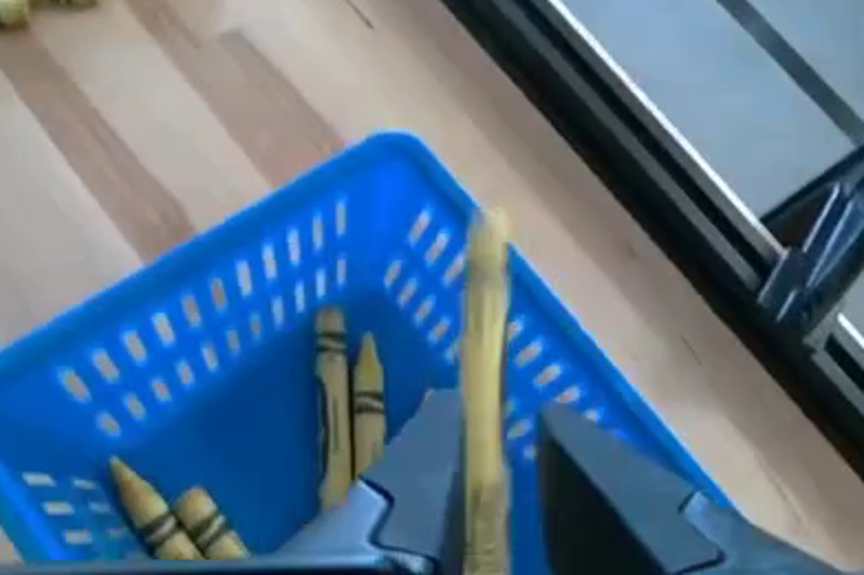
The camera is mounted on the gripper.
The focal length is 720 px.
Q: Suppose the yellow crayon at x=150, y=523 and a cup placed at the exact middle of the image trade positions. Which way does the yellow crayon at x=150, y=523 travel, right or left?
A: Right.
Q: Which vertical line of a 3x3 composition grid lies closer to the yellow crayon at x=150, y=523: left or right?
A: Left.
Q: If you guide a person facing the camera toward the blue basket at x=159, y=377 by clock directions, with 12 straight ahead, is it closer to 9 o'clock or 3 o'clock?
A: 3 o'clock.
